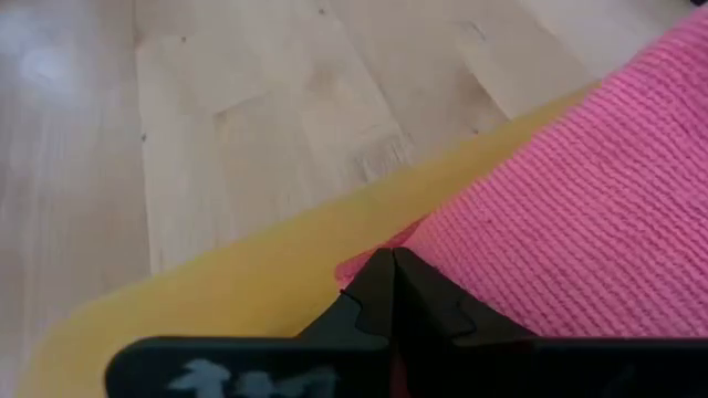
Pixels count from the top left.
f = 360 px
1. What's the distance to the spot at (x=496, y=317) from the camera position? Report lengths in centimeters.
Approximately 6.4 cm.
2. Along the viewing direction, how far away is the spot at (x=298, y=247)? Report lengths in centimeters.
Roughly 16.0 cm from the viewpoint.
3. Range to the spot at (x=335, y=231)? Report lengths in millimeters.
Its depth is about 160 mm.
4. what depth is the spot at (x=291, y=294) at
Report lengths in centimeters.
The camera is 15.1 cm from the spot at (x=291, y=294).
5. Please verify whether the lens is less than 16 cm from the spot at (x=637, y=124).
yes
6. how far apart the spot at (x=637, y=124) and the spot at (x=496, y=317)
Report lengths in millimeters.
Around 89 mm, point to point.
